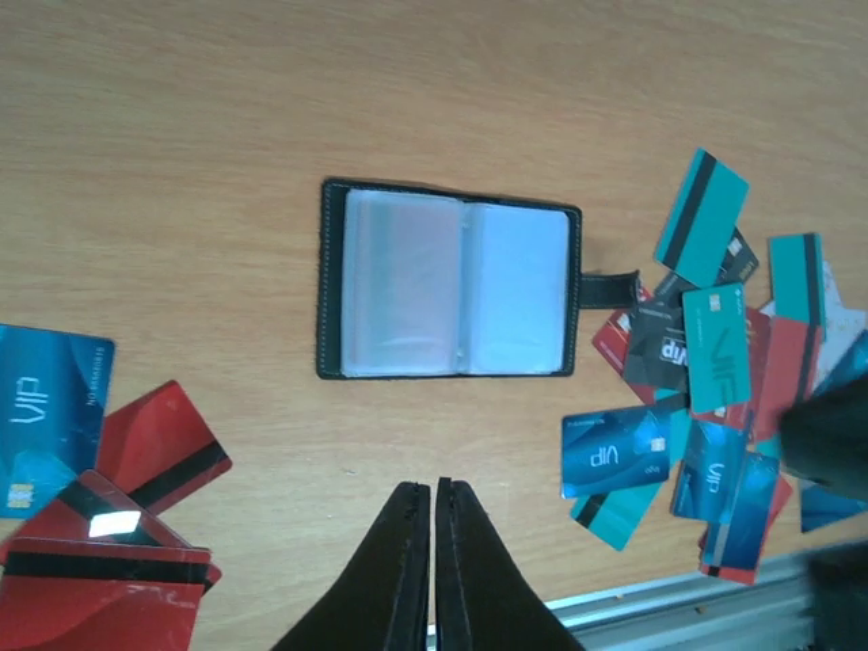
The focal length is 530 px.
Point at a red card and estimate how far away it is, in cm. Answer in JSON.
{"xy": [160, 453], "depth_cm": 25.6}
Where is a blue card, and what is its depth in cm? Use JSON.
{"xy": [613, 450], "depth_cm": 34.6}
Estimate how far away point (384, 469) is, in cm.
29.5
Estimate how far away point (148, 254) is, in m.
0.249
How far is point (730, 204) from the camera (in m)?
0.368
